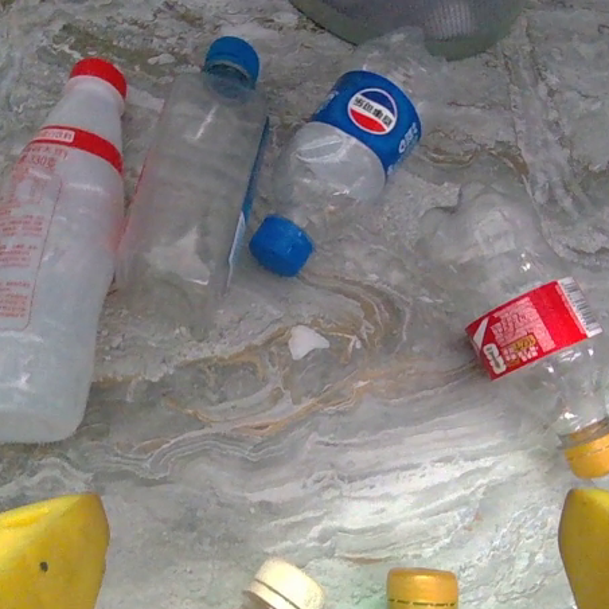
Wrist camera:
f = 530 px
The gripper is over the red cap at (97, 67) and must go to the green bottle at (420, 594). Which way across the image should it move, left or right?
right
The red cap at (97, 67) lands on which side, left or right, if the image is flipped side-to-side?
right
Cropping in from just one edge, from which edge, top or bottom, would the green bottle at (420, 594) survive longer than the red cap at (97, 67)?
top
